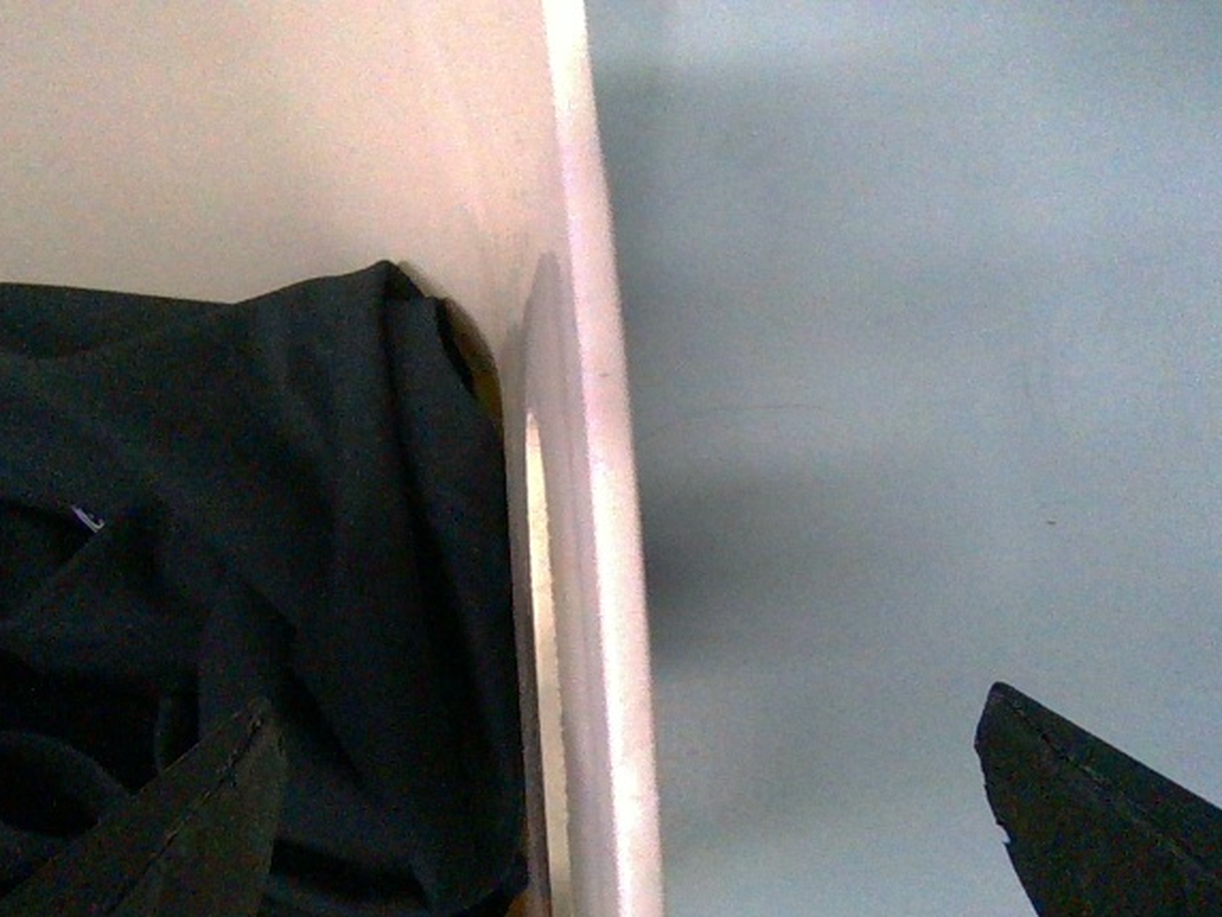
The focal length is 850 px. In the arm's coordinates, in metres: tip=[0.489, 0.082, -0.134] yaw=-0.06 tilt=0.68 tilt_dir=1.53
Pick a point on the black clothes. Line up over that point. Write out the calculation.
Black clothes: pixel (174, 492)
Where the gripper would land: (605, 714)
Gap right in the image ≈ -0.097 m
Gap up in the image ≈ 0.043 m
Image right, in the arm's axes = (cos(yaw), sin(yaw)) = (cos(-0.06), sin(-0.06)) = (0.998, -0.060)
Image up, in the arm's axes = (-sin(yaw), cos(yaw)) = (0.060, 0.998)
Move = gap right × image right + gap up × image up = -0.097 × (0.998, -0.060) + 0.043 × (0.060, 0.998) = (-0.094, 0.049) m
Goal = tip + move = (0.489, 0.082) + (-0.094, 0.049) = (0.395, 0.131) m
Length of the move = √((-0.094)² + 0.049²) = 0.106 m
Lined up before the move (within 0.02 m)? 0.106 ≥ 0.02, so no
